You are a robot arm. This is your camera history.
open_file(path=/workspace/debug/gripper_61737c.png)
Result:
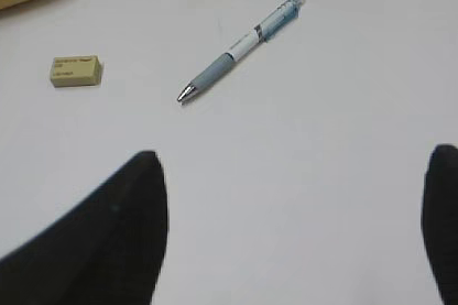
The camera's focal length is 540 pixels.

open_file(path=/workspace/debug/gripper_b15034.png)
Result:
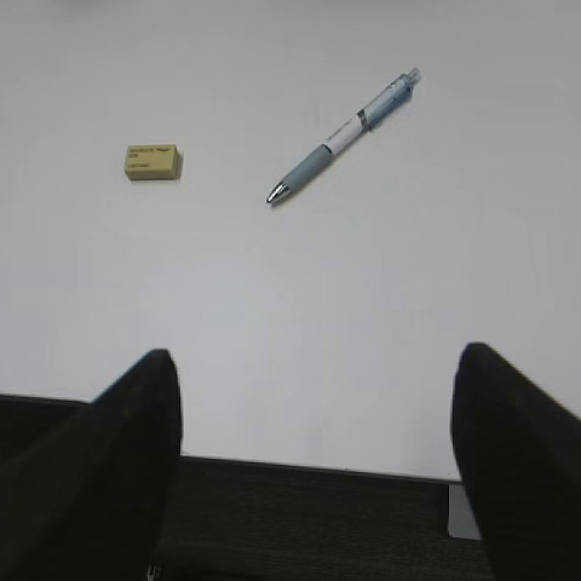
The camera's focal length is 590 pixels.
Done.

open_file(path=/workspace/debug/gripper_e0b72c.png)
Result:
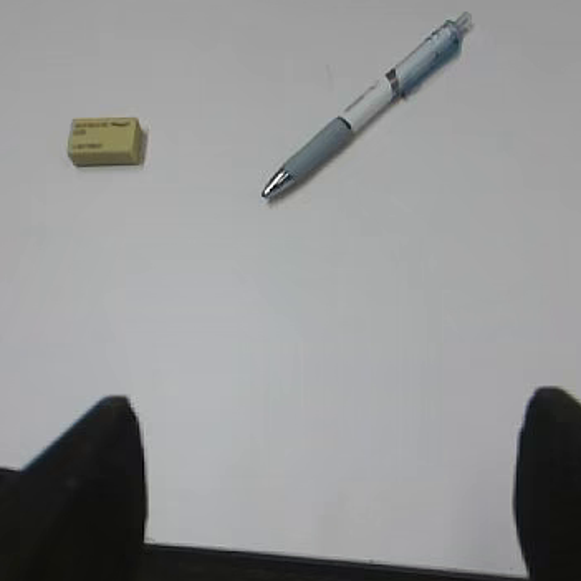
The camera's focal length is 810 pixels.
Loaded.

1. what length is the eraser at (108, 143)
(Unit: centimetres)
3.6cm.
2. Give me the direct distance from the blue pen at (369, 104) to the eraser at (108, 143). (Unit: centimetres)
12.5cm.
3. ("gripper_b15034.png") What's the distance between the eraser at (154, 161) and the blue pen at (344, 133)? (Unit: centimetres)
12.5cm.
